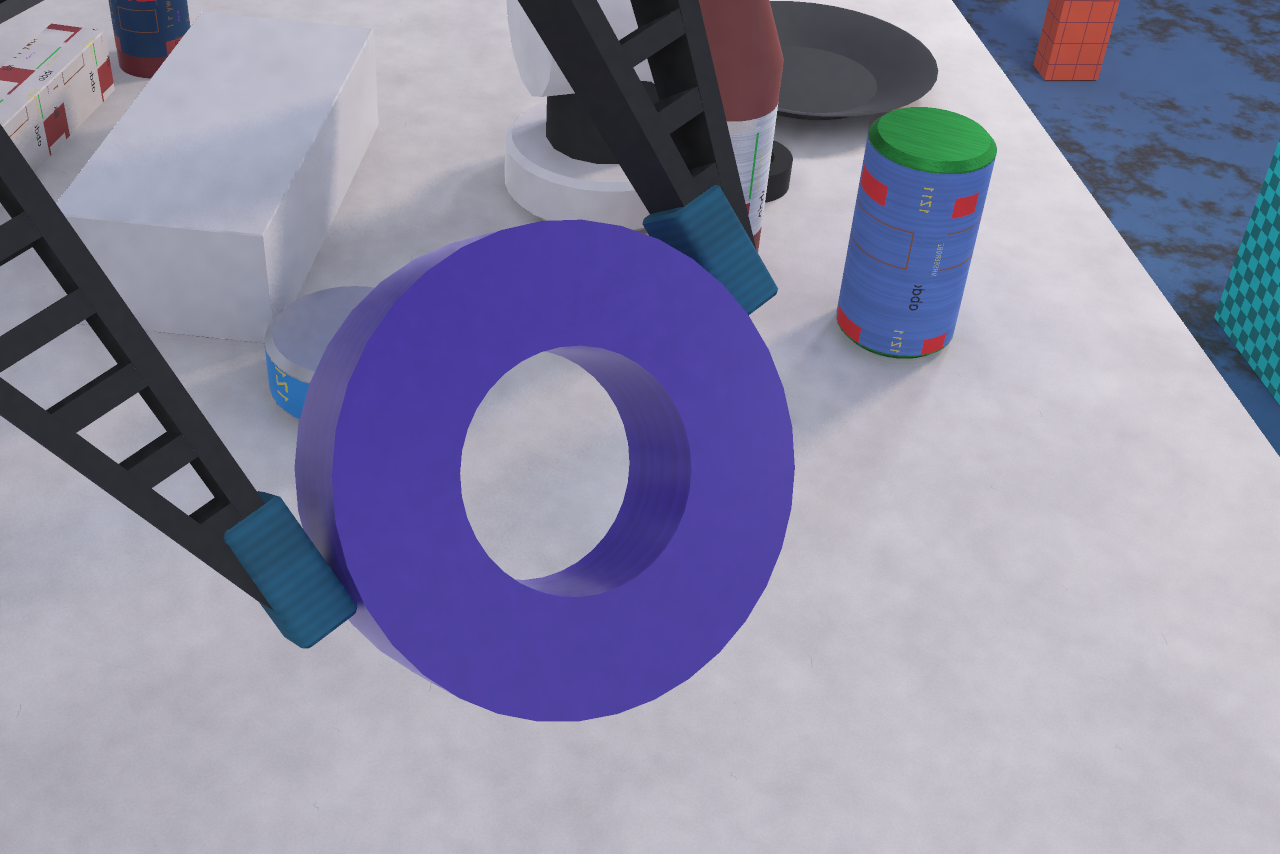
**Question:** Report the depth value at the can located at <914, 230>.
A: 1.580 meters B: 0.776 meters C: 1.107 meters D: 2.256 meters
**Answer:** B

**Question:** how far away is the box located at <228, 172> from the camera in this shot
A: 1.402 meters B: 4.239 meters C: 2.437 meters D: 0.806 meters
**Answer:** D

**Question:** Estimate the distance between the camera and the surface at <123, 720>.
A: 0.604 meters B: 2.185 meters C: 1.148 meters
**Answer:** A

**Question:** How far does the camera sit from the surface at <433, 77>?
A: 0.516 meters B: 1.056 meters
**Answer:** B

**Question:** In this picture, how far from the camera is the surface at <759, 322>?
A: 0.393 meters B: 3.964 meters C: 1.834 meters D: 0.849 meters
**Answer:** D

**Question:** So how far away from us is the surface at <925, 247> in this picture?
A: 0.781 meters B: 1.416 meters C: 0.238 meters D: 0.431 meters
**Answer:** A

